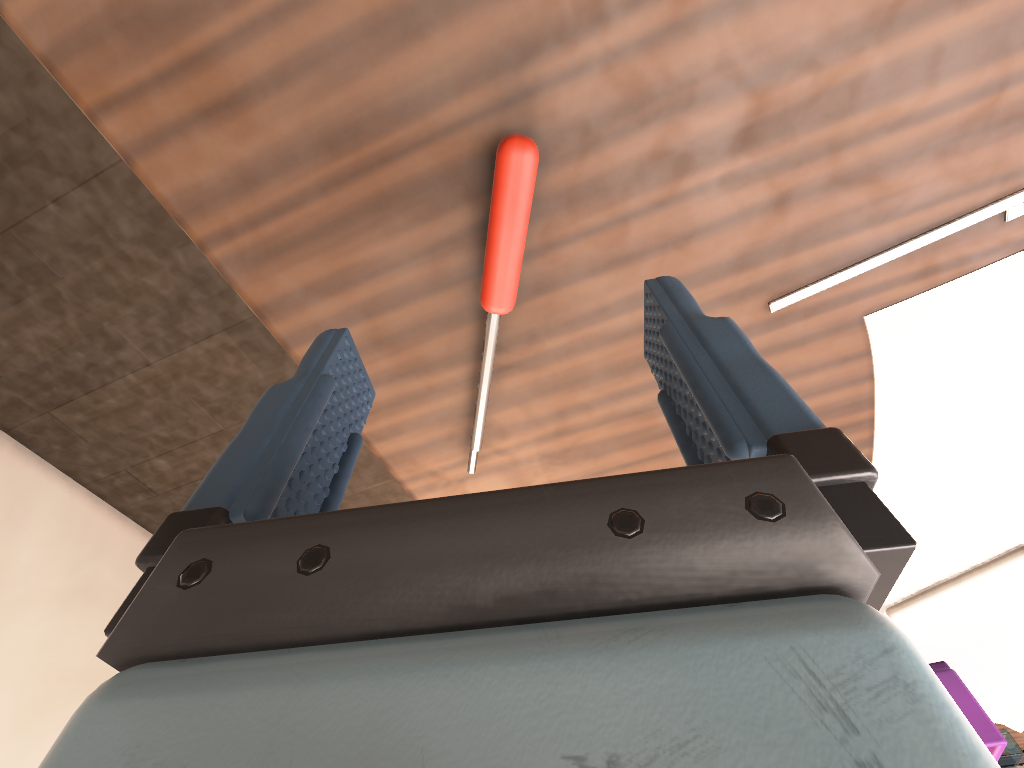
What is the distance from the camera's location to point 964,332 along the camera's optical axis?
0.949 ft

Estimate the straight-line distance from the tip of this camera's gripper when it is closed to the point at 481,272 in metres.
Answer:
0.120

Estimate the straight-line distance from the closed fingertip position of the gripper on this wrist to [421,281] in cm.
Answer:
12.9

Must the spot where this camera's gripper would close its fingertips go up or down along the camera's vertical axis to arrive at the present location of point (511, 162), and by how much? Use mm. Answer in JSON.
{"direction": "up", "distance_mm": 86}

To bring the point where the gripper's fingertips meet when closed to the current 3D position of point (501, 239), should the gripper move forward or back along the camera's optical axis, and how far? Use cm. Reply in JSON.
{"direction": "forward", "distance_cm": 7.6}

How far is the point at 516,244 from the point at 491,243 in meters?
0.013

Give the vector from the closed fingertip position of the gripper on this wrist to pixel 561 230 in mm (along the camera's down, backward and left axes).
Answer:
(-69, -96, -31)

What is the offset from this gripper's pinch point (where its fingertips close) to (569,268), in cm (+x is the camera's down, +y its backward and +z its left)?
(-5.1, -10.8, -3.7)

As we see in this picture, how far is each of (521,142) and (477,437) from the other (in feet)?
0.601

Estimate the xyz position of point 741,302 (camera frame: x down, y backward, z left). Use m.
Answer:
(-0.049, -0.275, -0.138)

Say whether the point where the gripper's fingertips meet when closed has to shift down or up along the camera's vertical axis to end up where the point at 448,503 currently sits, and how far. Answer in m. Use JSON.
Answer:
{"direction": "down", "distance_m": 0.032}

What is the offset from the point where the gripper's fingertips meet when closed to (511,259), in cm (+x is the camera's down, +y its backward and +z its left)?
(-4.9, -8.2, -0.4)

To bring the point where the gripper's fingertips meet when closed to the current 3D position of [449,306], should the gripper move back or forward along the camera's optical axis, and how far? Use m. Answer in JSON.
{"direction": "forward", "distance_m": 0.121}

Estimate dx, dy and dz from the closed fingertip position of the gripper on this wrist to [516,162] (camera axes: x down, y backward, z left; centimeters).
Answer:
(-8.6, -5.6, -0.6)

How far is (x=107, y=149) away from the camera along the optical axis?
2.825 ft

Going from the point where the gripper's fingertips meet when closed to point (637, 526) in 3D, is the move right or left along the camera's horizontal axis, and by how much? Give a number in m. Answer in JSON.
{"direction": "right", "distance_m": 0.020}

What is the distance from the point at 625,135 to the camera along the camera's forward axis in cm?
22.2

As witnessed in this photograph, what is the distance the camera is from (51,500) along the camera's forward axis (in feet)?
4.267

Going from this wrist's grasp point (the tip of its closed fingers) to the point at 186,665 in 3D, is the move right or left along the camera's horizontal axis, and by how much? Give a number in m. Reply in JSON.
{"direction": "left", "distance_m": 0.035}
